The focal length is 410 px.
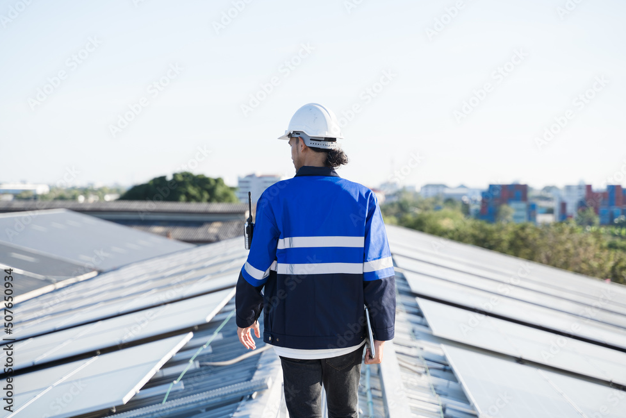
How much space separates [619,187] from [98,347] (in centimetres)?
8062

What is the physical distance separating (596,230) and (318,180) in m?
26.1

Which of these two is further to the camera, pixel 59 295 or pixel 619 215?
pixel 619 215

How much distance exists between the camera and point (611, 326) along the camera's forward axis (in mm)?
5410

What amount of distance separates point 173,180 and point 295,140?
4309 cm

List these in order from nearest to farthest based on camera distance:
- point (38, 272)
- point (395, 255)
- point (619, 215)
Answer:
point (395, 255) < point (38, 272) < point (619, 215)

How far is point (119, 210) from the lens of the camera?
1070 inches

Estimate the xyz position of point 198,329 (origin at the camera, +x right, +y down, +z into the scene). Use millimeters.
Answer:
(-1009, 1068, 3625)

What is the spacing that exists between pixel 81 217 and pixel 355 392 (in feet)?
51.1

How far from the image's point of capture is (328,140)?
85.1 inches

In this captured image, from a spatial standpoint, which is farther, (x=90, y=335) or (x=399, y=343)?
(x=90, y=335)

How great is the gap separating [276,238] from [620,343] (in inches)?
173

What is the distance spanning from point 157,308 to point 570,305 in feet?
19.3

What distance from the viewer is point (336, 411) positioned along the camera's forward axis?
2.08m

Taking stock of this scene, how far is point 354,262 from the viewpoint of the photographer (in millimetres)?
1977

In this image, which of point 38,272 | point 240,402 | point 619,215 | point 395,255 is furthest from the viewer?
point 619,215

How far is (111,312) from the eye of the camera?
16.2ft

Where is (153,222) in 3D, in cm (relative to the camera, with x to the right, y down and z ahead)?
(-1047, 91, 2690)

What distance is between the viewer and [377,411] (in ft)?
8.34

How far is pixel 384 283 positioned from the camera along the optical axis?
1984 millimetres

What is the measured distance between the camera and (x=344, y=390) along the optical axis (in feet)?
6.72

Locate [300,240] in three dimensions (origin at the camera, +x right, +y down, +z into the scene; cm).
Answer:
(-6, 15, 197)

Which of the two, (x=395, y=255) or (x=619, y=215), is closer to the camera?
(x=395, y=255)
